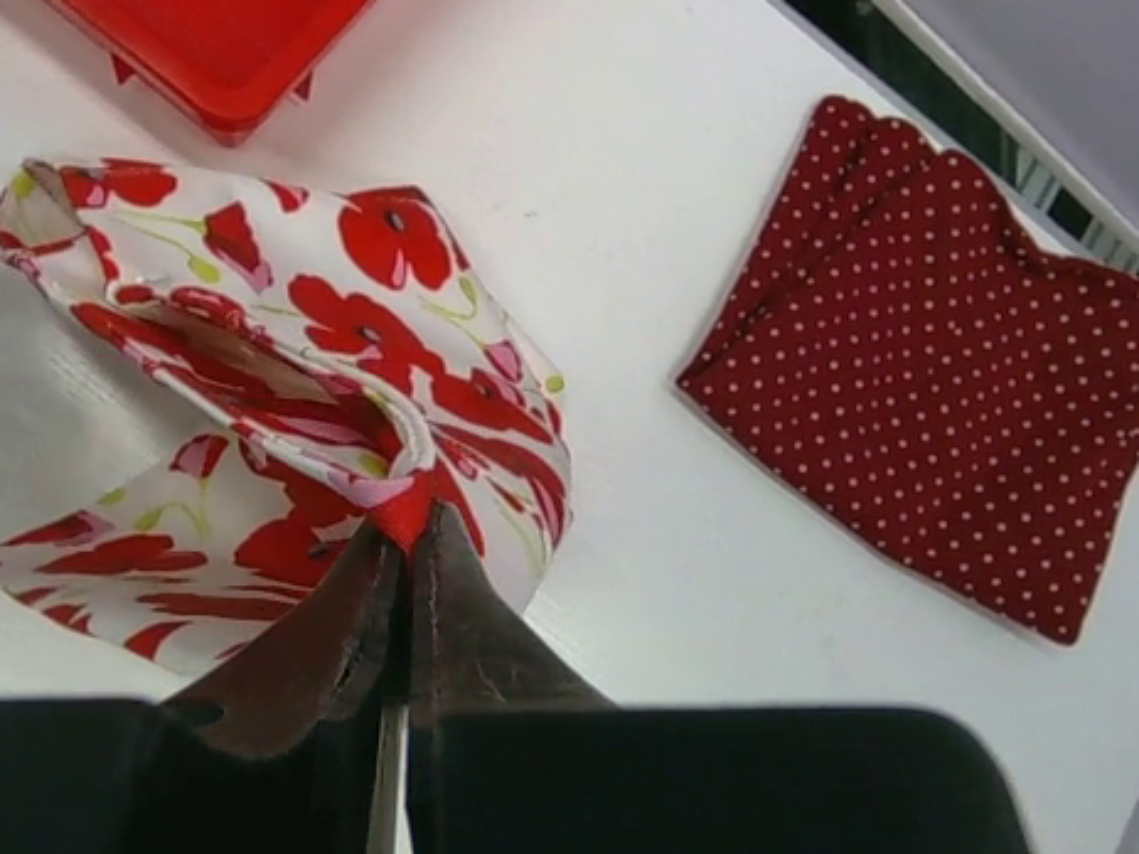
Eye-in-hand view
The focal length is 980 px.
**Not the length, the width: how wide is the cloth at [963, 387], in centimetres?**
24 centimetres

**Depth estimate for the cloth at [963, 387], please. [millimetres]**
510 millimetres

